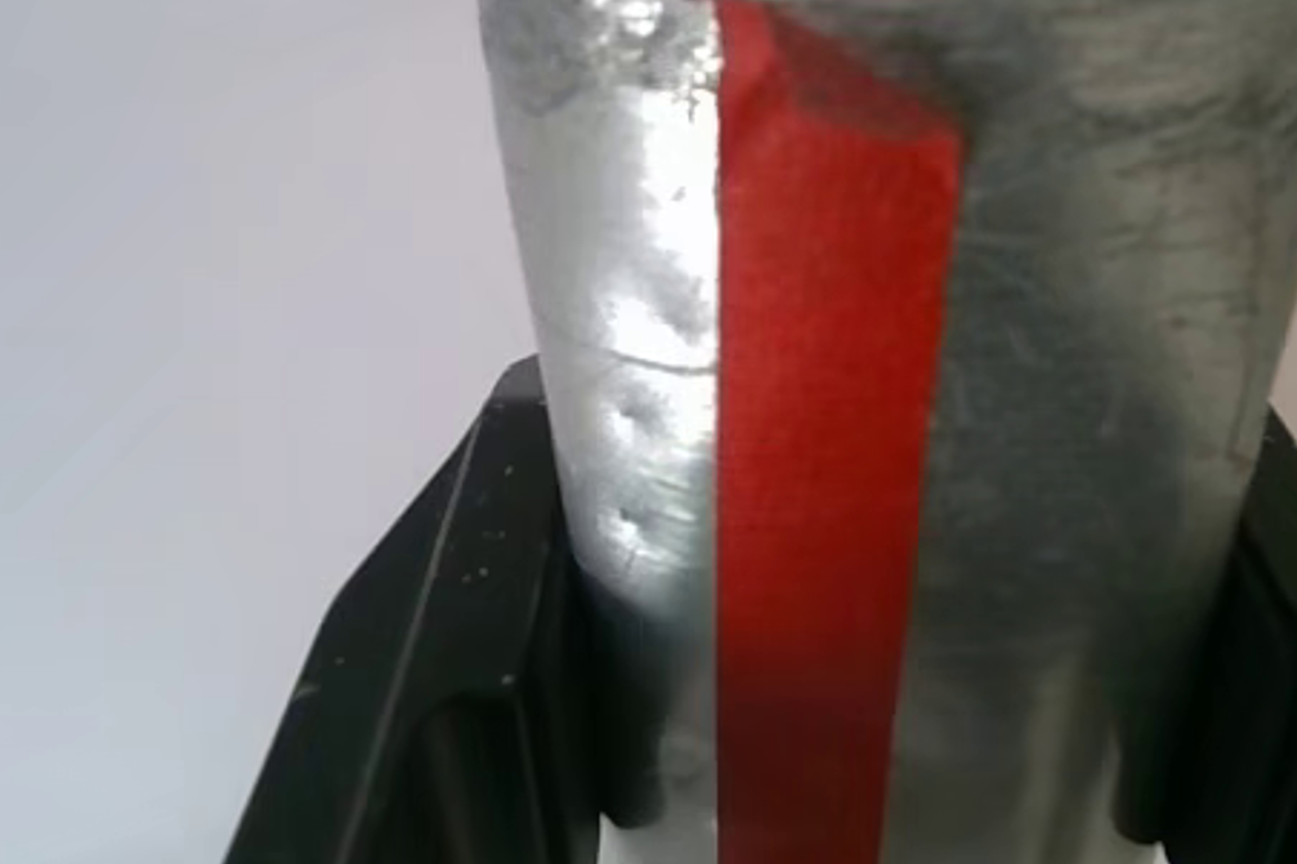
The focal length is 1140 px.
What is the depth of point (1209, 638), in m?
0.068
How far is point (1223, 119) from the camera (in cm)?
5.5
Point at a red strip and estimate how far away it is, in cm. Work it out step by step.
Position in the image: (839, 165)
Endpoints: (717, 486), (918, 486)
Apparent span = 918 - 717 = 201 px
Actual span ~ 1.0 cm
Depth = focal length * actual span / apparent span = 1140 * 1.0 / 201 = 5.7 cm
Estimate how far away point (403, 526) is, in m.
0.070
